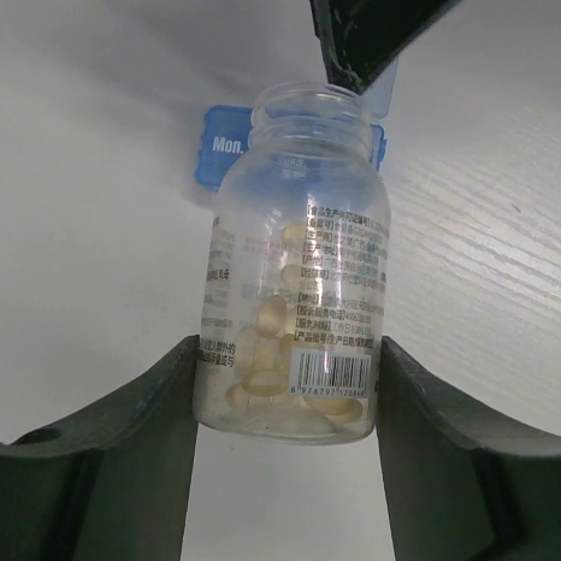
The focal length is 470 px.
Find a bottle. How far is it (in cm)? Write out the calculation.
Location: (296, 270)
Edges: (280, 441), (316, 84)
Size in pixels = √((316 - 280)² + (441 - 84)²) = 359 px
Real size ≈ 9.3 cm
Distance from the camera = focal length × real size / size in pixels = 470 × 9.3 / 359 = 12.2 cm
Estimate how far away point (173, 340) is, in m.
0.236
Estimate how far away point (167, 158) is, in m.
0.245
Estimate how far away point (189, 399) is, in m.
0.125
